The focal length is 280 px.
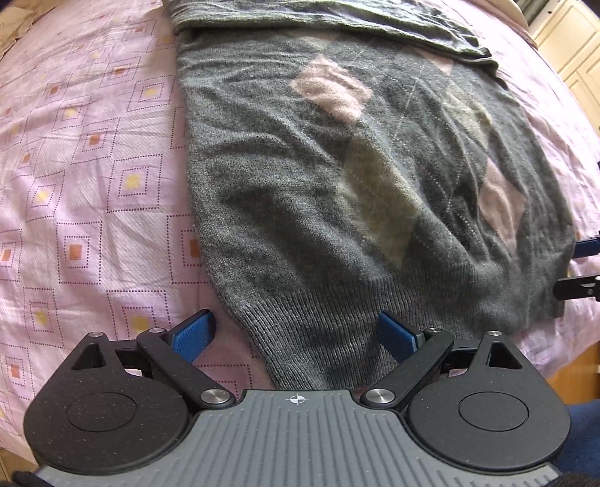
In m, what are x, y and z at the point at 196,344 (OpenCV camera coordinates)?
(-0.043, 0.040, 0.110)

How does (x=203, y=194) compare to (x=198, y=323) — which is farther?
(x=203, y=194)

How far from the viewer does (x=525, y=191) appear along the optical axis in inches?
7.40

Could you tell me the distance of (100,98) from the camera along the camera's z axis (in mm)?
160

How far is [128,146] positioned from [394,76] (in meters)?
0.214

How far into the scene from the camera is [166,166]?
0.491 feet

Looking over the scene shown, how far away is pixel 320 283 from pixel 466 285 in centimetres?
9.6

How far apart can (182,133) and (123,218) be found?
6.5cm

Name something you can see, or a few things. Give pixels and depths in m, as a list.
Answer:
- whole sweater (356, 180): 0.156 m
- sleeves (337, 18): 0.211 m
- bed (93, 187): 0.140 m
- ribbed hem (337, 322): 0.140 m

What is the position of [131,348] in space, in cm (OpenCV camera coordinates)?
(-5.9, 3.4, 8.3)

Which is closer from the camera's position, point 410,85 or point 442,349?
point 442,349

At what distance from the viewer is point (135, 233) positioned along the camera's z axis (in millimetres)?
137

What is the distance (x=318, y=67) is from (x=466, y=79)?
0.617 feet

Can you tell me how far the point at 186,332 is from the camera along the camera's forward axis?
0.104 meters

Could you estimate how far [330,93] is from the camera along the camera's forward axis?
0.174 metres

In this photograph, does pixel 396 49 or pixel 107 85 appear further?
pixel 396 49

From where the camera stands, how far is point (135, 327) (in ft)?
0.407

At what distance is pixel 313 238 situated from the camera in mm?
142
